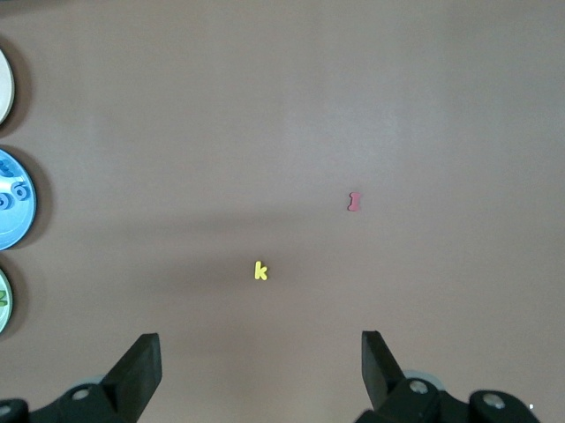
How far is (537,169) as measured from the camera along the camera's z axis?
0.593 metres

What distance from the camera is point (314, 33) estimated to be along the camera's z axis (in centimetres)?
58.4

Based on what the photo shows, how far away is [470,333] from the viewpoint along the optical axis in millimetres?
631

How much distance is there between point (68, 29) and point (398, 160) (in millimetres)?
630

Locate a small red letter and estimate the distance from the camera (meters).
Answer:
(355, 201), 0.611 meters

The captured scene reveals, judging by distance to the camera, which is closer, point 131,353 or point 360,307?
point 131,353

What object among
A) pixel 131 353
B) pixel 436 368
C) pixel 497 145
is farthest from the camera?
pixel 436 368

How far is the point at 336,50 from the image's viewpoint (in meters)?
0.585

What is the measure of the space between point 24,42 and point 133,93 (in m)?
0.215

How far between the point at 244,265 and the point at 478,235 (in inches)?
16.77

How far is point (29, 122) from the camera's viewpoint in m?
0.622

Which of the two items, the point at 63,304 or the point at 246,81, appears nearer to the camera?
the point at 246,81

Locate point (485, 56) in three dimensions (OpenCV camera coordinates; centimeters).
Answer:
(34.2, -26.6, 57.6)

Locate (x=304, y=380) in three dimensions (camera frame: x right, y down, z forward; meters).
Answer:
(0.038, 0.323, 0.655)

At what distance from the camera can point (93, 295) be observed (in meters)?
0.654

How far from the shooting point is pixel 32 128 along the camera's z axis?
24.51 inches

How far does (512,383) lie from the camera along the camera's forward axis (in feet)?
2.095

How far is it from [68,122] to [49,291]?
1.067ft
